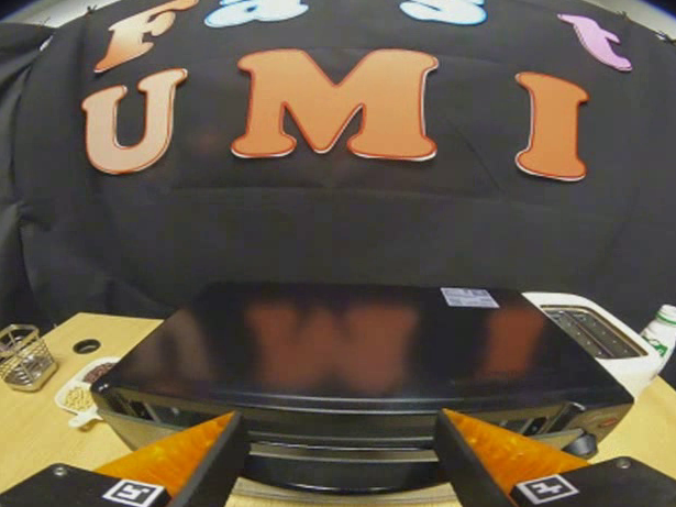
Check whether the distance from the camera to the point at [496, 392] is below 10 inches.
Yep.
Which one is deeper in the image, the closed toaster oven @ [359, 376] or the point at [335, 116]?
Probably the point at [335, 116].
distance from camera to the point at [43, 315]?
Roughly 33.7 inches.
